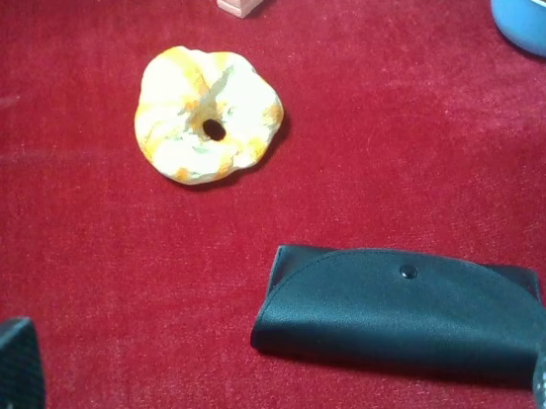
**Which object has the greater depth, point (446, 249) or the flat black leather-like pouch at (399, 308)? Answer in JSON.**
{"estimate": "point (446, 249)"}

**I'd like to know the distance between point (215, 254) and point (87, 183). Give it in centimeters. Answer in JSON.**
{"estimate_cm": 11.0}

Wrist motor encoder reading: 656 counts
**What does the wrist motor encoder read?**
The wrist motor encoder reads 656 counts.

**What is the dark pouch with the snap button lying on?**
A red cloth surface

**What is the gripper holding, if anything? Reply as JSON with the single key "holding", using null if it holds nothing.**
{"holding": null}

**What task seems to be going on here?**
The robot seems to be positioned over some scattered objects, perhaps getting ready to pick one up.

**Please tell me the depth of point (168, 122) as seen from the camera. Give it in centimeters. Answer in JSON.**
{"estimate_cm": 40.6}

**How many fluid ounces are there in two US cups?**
There are 16 US fluid ounces in two US cups.

